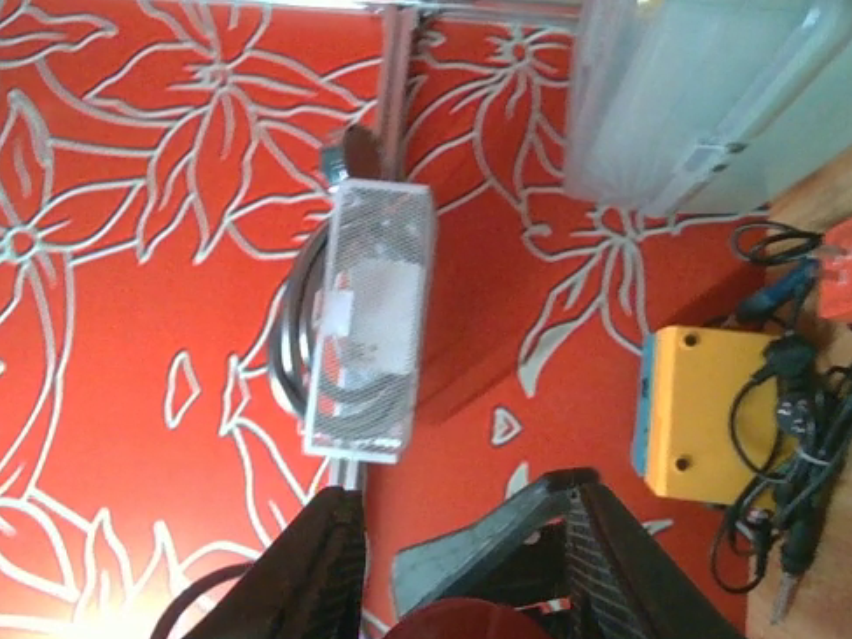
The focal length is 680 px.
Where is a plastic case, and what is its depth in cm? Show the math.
Pixel: (382, 224)
Opposite edges: (354, 457), (389, 182)
Size in the image = sqrt((389 - 354)^2 + (457 - 182)^2) = 277 px
Real size ≈ 24.7 cm
Distance from the camera = focal length * real size / size in the image = 680 * 24.7 / 277 = 60.6 cm
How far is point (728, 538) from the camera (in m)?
0.665
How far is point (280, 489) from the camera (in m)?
0.733
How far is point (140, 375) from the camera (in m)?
0.758
